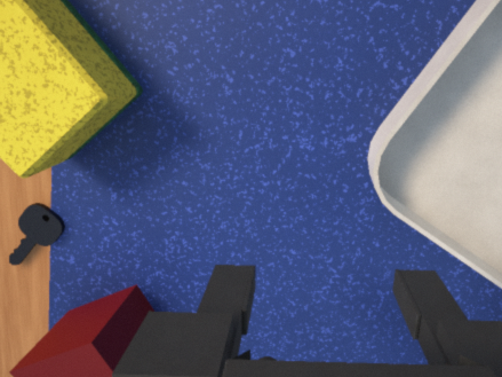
To line up on the block at <82, 361>, the camera view shows the gripper should go down.
To face the sponge at <54, 80> head-on, the hand should translate 106 millimeters left and 69 millimeters up.
The distance between the lens and the sponge at <54, 80> is 160 millimeters.
Distance from the fingertips to the key at <37, 230>: 170 millimeters.
Measured against the claw, the block at <82, 361> lies left.
Straight-line range from the fingertips to pixel <17, 1>: 153 millimeters.
The block at <82, 361> lies ahead of the gripper tips, along the gripper axis, by 23 millimeters.
